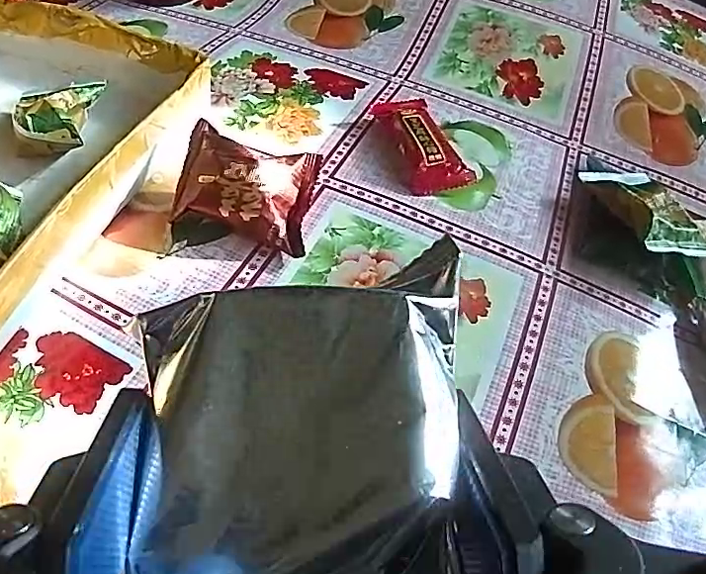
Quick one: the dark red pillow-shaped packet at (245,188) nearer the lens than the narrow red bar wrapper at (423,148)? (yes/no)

yes

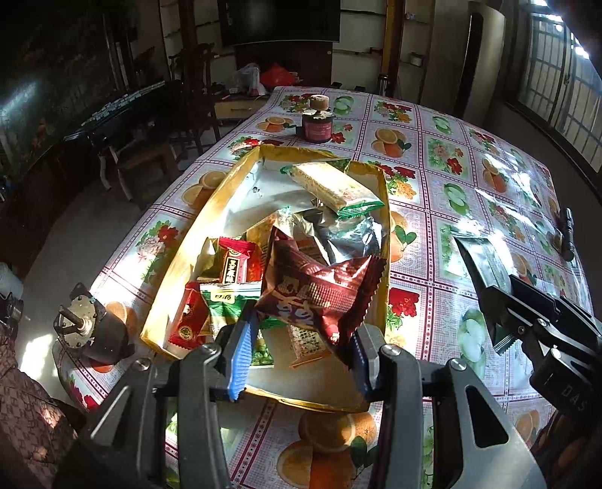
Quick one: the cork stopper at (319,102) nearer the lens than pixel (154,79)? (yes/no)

yes

